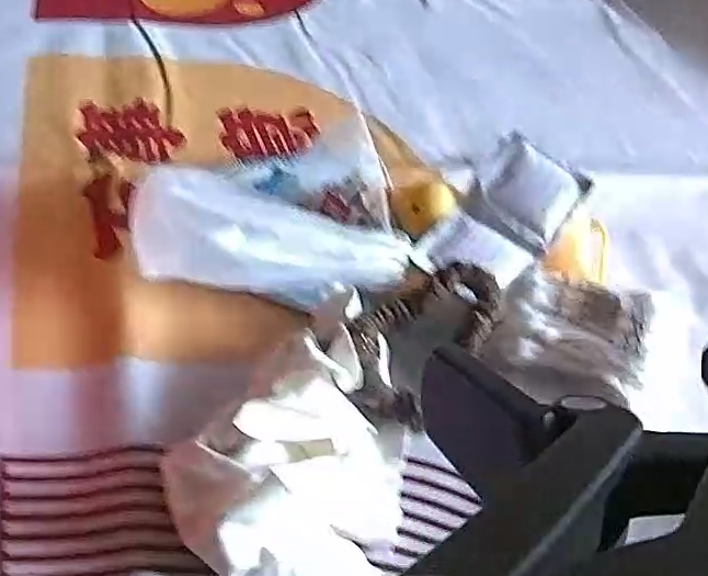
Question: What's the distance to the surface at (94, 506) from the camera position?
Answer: 0.262 meters

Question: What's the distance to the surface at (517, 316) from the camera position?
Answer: 0.350 meters

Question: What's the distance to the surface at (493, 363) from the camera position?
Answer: 0.347 meters

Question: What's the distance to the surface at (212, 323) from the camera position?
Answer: 0.332 meters

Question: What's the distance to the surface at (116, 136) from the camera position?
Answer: 0.399 meters

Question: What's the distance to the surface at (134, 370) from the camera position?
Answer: 0.305 meters

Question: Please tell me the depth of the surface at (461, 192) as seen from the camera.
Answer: 0.393 meters

